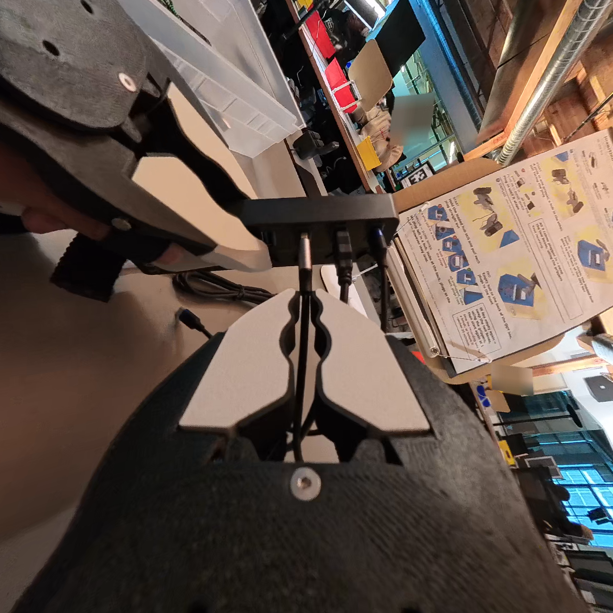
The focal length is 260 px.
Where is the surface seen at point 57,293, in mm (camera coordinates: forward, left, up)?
(159, 153, 8)

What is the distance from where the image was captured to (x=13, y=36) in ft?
0.223

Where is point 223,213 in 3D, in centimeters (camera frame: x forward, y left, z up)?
(13.1, 4.3, 4.8)

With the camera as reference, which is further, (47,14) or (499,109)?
(499,109)

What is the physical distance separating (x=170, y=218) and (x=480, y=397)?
185.70 inches

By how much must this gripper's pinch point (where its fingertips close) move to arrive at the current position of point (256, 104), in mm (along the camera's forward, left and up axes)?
(165, 60, 237)

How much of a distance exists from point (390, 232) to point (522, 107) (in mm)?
6315

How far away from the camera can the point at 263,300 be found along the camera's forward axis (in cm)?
31.3

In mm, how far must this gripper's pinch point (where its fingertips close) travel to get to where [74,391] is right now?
146

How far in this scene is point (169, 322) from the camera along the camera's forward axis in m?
0.213

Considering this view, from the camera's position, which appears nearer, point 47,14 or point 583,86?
point 47,14

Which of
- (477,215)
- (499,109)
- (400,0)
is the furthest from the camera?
(499,109)

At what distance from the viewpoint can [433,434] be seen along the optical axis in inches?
2.53

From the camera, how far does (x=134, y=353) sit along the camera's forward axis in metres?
0.183

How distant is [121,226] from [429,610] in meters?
0.126

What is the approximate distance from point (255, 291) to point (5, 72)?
245mm

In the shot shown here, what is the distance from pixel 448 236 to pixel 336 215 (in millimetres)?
351

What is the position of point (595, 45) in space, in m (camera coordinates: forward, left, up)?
(2.901, -3.265, 2.948)

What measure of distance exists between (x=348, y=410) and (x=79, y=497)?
16.5 centimetres

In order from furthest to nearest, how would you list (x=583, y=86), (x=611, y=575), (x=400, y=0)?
(x=583, y=86)
(x=400, y=0)
(x=611, y=575)

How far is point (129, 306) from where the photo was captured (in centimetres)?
19.1

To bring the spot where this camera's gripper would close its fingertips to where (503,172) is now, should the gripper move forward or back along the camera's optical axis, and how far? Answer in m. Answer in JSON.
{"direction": "forward", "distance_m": 0.274}

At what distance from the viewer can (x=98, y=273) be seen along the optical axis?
4.75 inches

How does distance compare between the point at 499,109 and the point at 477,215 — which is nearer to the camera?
the point at 477,215

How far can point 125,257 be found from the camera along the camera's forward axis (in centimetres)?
12.0

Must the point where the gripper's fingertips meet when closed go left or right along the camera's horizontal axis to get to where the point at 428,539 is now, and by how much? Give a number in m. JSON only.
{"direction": "right", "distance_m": 0.021}

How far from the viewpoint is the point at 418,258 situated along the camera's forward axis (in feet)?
1.385
